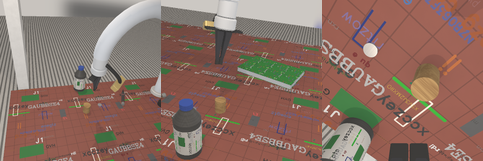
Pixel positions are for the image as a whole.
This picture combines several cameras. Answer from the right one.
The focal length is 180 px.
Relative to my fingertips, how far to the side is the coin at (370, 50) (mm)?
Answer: Taken left-right from the claw, the coin at (370, 50) is located 53 mm to the left.
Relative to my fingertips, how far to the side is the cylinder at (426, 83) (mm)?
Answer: Taken left-right from the claw, the cylinder at (426, 83) is located 20 mm to the right.
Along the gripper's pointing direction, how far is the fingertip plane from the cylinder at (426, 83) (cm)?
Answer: The fingertips would draw even with the cylinder at (426, 83) after a forward move of 10.8 cm.
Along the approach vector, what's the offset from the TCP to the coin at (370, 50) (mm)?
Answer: Projected onto the approach axis, the distance from the fingertips to the coin at (370, 50) comes to 158 mm.
